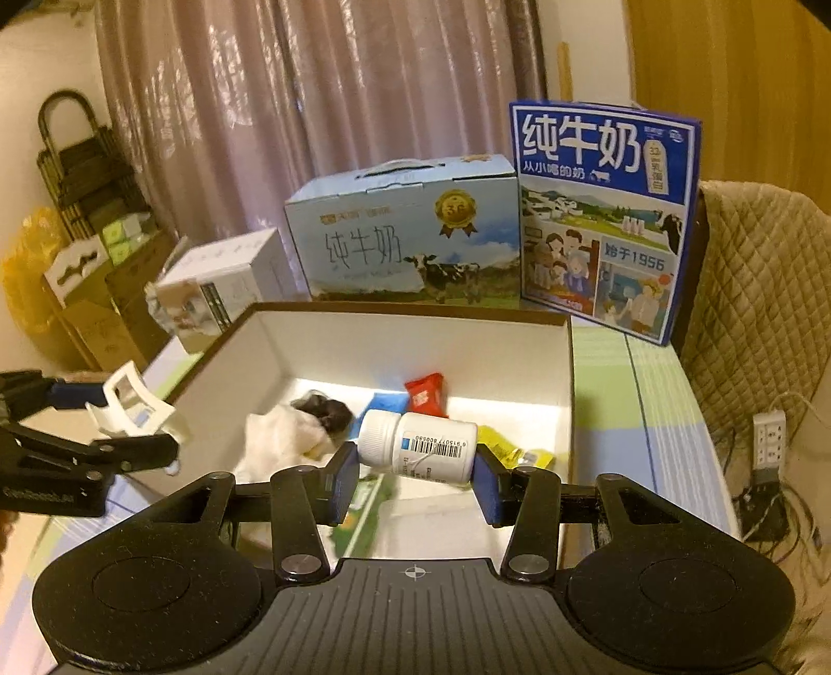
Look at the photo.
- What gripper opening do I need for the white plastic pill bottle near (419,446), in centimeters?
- 2.2 cm
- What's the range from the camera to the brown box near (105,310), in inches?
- 35.1 in
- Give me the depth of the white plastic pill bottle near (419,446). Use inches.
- 5.0 in
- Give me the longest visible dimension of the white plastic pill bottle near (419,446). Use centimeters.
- 3.9 cm
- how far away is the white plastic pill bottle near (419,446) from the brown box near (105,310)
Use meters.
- 1.226 m
